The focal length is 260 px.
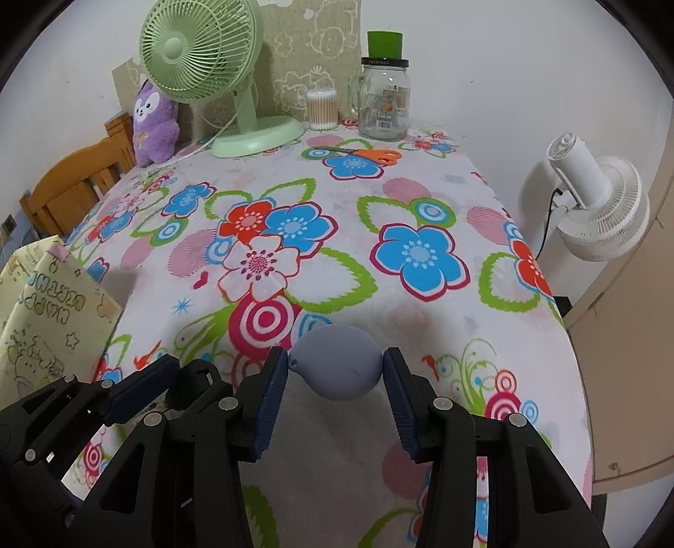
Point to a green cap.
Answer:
[385,46]

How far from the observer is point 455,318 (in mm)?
163

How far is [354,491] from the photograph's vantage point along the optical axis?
0.103 m

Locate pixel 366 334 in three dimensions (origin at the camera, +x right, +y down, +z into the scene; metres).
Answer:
(0.016, 0.023, 0.126)

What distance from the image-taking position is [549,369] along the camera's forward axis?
13.1 cm

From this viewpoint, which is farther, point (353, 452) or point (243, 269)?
point (243, 269)

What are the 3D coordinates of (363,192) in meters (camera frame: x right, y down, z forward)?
(0.031, -0.102, 0.260)

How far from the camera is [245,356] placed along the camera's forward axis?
0.153 metres

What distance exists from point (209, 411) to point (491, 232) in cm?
26.1

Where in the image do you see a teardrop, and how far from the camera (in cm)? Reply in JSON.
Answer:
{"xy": [337, 362], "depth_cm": 11.7}

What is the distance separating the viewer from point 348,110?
0.431m

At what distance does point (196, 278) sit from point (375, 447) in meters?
0.184

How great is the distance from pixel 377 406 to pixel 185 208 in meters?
0.300

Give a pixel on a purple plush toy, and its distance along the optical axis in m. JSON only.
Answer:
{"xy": [153, 122], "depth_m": 0.346}

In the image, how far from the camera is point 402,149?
33.8 centimetres

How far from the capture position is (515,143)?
429mm

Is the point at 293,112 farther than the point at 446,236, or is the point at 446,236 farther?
the point at 293,112

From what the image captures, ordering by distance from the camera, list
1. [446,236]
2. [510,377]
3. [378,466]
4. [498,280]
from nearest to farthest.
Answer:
[378,466] → [510,377] → [498,280] → [446,236]

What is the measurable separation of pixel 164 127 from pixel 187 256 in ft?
1.276

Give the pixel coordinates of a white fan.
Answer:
(598, 206)

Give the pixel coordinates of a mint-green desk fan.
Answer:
(202, 55)

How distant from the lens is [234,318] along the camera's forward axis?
0.171 meters
